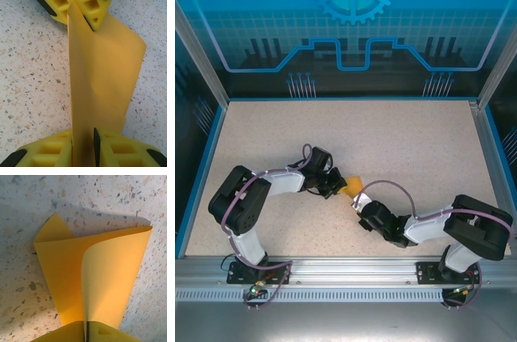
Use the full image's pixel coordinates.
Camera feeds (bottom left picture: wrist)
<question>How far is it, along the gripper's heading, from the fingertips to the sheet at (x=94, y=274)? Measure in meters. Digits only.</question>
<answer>0.024</answer>
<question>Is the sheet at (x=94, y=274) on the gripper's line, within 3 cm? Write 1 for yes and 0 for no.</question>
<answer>1</answer>
